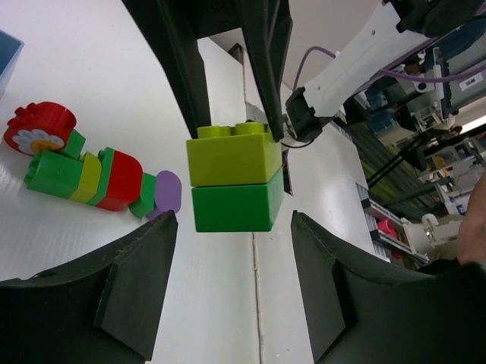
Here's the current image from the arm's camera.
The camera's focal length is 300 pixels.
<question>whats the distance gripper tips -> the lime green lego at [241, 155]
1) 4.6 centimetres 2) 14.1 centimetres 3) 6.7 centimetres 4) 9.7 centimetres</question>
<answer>1</answer>
